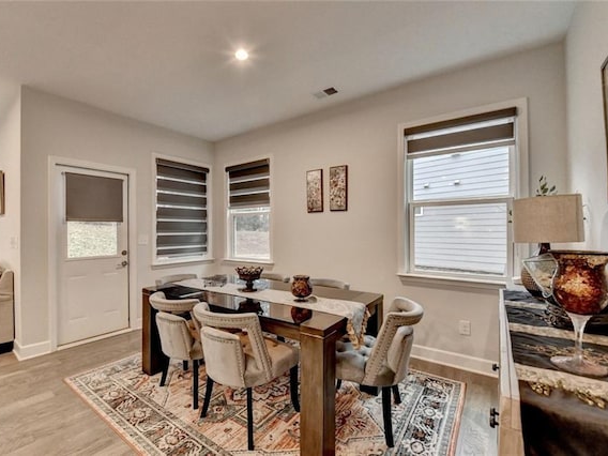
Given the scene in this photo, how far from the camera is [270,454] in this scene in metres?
1.71

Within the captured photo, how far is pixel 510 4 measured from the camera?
2056 mm

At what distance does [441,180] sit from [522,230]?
138cm

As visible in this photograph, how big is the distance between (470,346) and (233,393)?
7.03ft

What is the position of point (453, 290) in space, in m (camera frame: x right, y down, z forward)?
(1.41, 0.59, 2.86)

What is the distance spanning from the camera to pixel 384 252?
3231 millimetres

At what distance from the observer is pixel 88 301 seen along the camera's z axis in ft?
11.2

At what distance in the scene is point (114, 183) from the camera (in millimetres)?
3680

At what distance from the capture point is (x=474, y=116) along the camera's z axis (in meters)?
2.73

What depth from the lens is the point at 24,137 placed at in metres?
2.92

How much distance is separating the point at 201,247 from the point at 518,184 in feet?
13.8

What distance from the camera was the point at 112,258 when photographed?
368cm

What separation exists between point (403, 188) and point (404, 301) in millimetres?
1482

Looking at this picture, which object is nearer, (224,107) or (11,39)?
(11,39)

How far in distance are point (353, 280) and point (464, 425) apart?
1677 millimetres

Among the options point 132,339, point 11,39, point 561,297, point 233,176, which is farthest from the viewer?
point 233,176

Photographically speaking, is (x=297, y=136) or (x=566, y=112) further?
(x=297, y=136)

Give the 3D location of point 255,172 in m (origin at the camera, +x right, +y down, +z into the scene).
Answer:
(-0.73, -0.82, 4.37)

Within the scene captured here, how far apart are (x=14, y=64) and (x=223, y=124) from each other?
2.15 m

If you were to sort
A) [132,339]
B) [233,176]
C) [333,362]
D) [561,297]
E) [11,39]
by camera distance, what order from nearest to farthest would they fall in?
[561,297] < [333,362] < [11,39] < [132,339] < [233,176]

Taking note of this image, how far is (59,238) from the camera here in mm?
3198

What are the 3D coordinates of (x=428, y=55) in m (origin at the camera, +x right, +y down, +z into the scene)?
(1.06, -1.49, 2.59)
